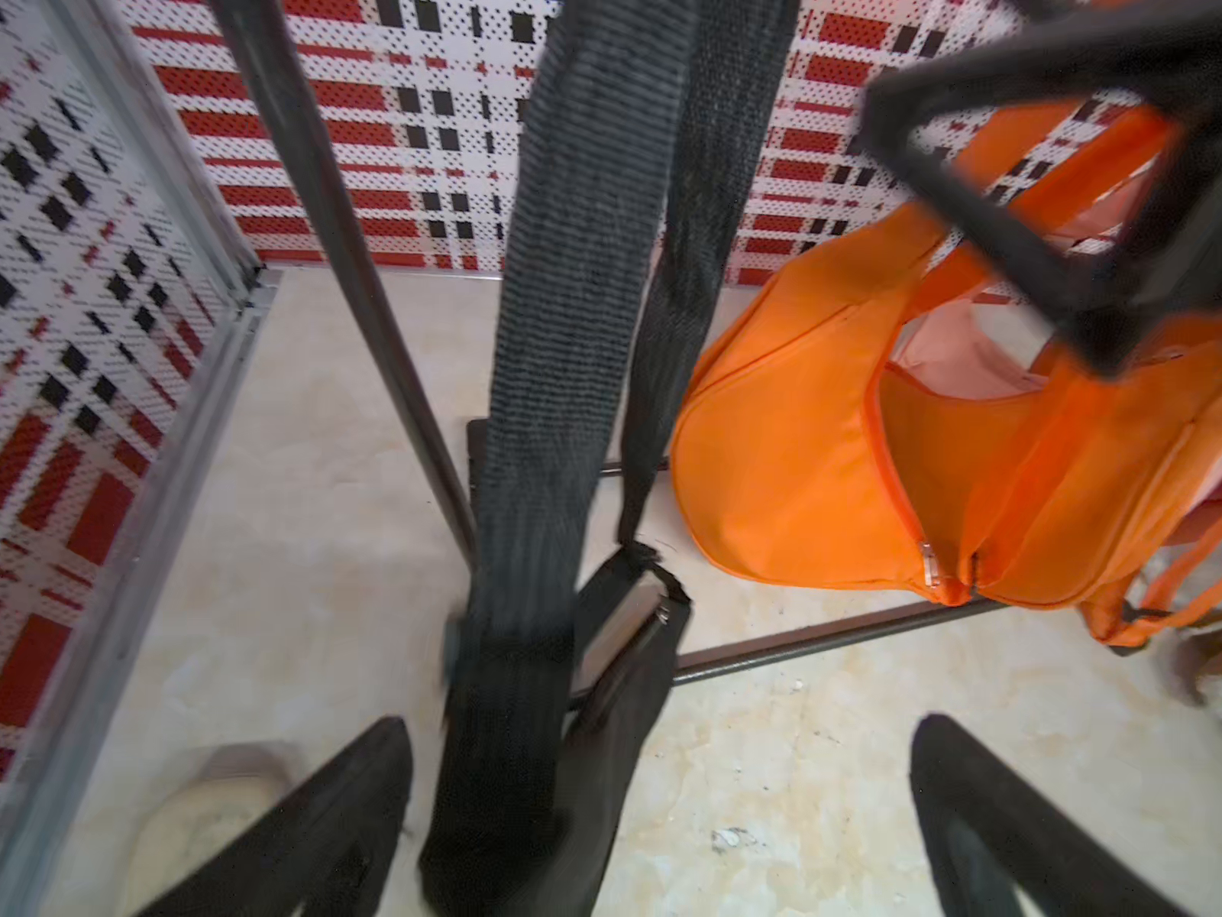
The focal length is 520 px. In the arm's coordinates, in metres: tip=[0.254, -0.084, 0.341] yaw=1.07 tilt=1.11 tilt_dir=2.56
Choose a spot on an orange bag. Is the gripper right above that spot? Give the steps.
Orange bag: pixel (847, 479)
Going straight down, the gripper lands at: (579, 826)
Offset right in the image ≈ 0.168 m
Offset up in the image ≈ 0.191 m
Image right, in the arm's axes = (cos(yaw), sin(yaw)) = (cos(1.07), sin(1.07)) = (0.480, 0.877)
Image up, in the arm's axes = (-sin(yaw), cos(yaw)) = (-0.877, 0.480)
Move = offset right * image right + offset up * image up = 0.168 * (0.480, 0.877) + 0.191 * (-0.877, 0.480) = (-0.087, 0.239) m
Goal = tip + move = (0.254, -0.084) + (-0.087, 0.239) = (0.167, 0.155) m
Distance to move = sqrt((-0.087)^2 + 0.239^2) = 0.254 m
Lined up (within 0.02 m)? 0.254 >= 0.02, so no
